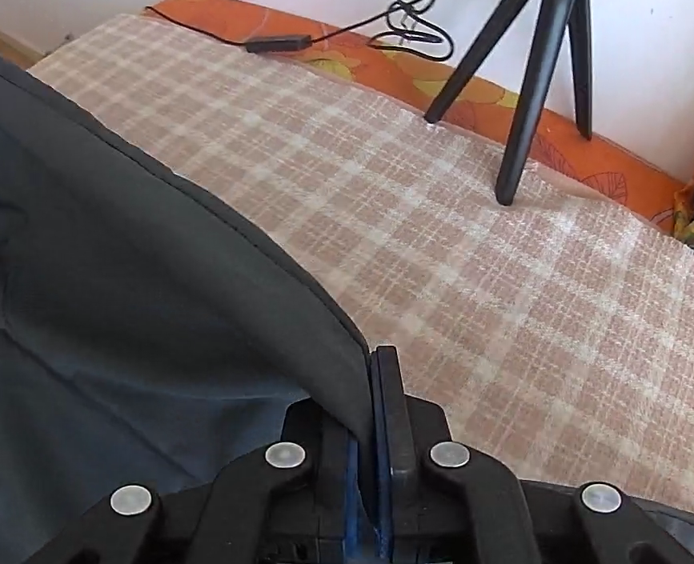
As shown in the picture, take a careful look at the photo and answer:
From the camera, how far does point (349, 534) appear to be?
0.070 meters

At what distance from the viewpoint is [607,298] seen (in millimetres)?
280

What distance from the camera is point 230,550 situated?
5.9 centimetres

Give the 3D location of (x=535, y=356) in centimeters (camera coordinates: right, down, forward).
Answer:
(10.5, 4.3, 26.0)

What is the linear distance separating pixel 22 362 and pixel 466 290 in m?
0.261

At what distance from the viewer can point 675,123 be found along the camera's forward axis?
32.0cm

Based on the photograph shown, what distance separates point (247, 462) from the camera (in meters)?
0.079

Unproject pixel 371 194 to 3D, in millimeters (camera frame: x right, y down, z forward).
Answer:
(16, -57, 319)

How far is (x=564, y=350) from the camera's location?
261mm

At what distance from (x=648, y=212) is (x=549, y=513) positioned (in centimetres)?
34.3

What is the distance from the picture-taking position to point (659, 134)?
336 millimetres

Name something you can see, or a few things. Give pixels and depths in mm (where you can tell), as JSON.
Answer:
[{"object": "bed cover", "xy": [509, 250], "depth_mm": 298}, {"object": "pants", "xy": [93, 250]}]

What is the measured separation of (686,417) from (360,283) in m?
0.216

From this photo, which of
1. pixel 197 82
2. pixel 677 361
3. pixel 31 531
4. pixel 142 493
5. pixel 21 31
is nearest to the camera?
pixel 142 493

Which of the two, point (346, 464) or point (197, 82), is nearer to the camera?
point (346, 464)

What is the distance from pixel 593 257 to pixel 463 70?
15.8 centimetres

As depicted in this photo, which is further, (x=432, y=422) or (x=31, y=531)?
(x=31, y=531)

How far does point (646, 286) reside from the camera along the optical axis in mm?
284
